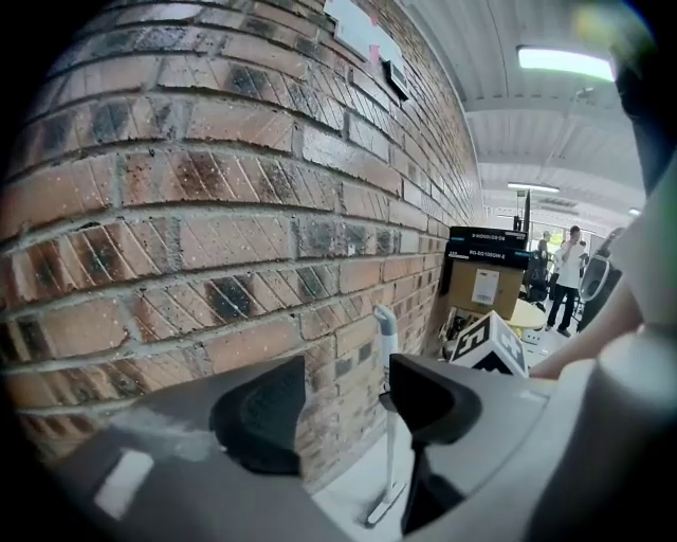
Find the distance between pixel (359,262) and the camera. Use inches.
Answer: 10.3 inches
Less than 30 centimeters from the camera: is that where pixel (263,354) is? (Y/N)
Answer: Y
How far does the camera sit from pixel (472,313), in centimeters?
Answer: 60.6 centimeters
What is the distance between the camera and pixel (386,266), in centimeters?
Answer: 32.3 centimeters
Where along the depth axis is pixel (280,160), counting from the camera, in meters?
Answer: 0.144 meters
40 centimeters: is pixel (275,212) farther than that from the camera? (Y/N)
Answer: N
